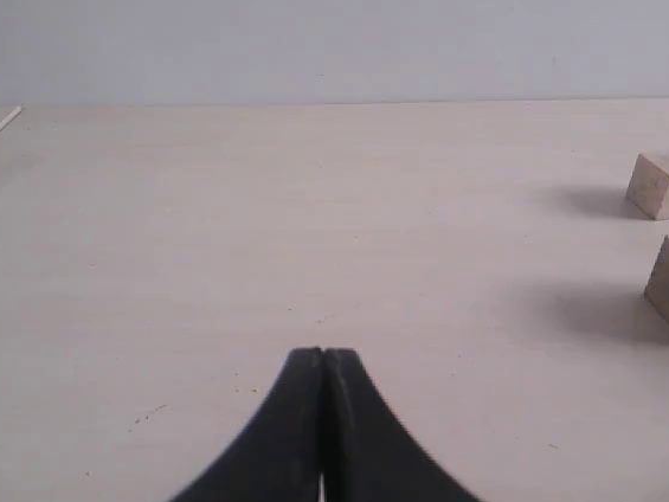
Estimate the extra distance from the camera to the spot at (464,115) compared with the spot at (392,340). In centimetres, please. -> Just about 26.4 centimeters.
